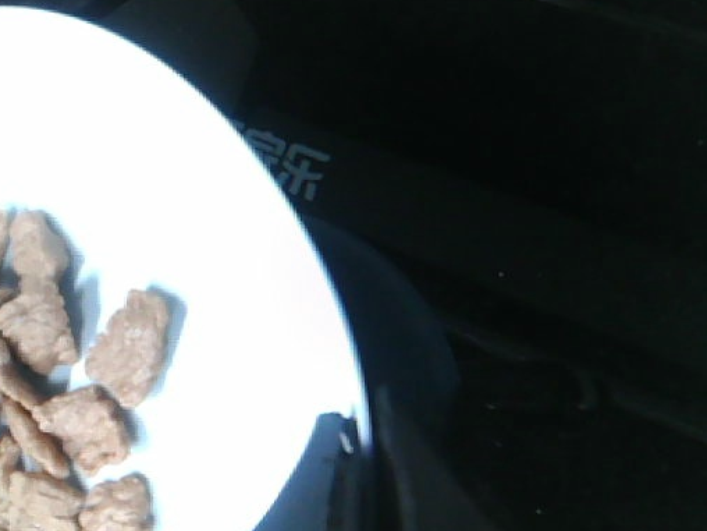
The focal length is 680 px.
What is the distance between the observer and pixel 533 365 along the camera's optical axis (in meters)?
0.18

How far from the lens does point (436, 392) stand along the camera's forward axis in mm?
180

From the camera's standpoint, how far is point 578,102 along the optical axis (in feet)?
0.63

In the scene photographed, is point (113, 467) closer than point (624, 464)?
Yes

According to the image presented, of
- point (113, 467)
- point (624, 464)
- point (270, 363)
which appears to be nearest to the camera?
point (270, 363)

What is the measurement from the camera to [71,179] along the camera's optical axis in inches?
5.99

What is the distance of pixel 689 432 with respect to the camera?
0.17 metres

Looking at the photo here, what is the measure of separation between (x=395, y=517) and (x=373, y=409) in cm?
3.5

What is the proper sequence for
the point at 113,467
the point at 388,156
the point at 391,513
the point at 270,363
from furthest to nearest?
the point at 388,156 > the point at 113,467 > the point at 270,363 > the point at 391,513

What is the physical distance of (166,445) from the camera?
0.15m

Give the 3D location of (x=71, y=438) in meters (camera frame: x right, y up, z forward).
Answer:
(-0.062, -0.038, 0.152)

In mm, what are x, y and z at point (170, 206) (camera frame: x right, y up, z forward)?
(-37, 12, 140)

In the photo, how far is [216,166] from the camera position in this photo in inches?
5.12

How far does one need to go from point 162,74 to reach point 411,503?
0.09 m

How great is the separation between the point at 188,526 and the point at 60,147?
0.09 metres

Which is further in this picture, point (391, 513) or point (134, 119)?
point (134, 119)

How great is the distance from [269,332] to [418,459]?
0.160ft

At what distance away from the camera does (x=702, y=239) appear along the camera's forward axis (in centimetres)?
18.0

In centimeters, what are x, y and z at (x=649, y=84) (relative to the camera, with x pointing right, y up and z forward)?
(8.1, 5.0, 19.0)

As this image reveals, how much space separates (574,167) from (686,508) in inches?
3.60

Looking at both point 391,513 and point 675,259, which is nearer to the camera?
point 391,513

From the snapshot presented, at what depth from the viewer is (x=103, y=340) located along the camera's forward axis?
15.2cm
